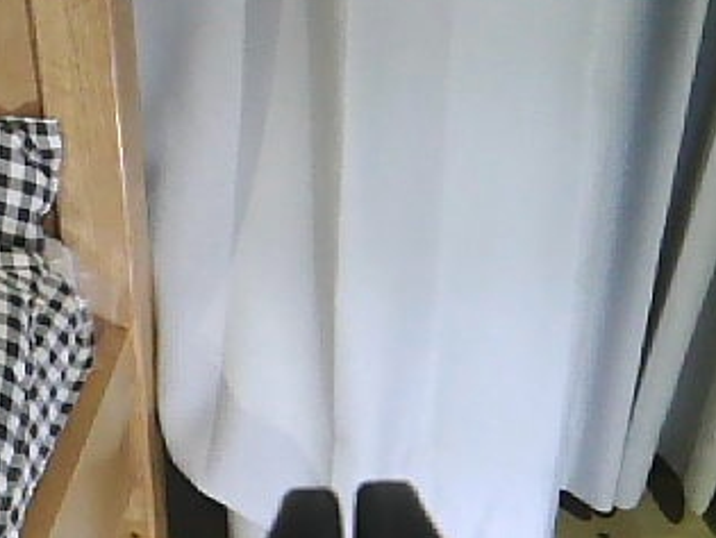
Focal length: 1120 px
Looking through the camera, the point at (21, 275) is about 849 millimetres away.
In this image, the depth of the point at (496, 273) is roughly 1035 millimetres.
Along the optical axis, the point at (614, 511) is offset behind the point at (117, 362) by 446 millimetres.
As for the point at (594, 28) and the point at (221, 461), the farther away is the point at (221, 461).
The camera sees the point at (35, 66) at a depth of 875 millimetres.
